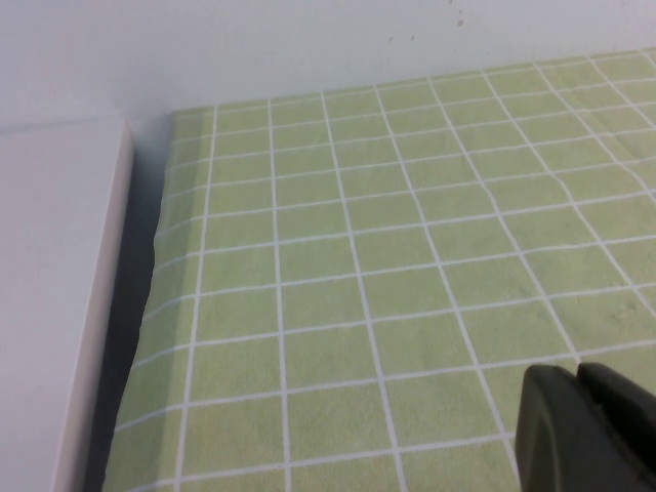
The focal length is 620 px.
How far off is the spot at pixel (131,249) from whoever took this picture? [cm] 62.9 centimetres.
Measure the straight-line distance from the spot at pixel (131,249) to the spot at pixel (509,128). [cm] 38.0 centimetres.
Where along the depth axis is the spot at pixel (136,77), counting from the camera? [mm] 581 millimetres.
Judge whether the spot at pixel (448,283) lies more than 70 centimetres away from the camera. No.
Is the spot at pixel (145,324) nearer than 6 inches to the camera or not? No.
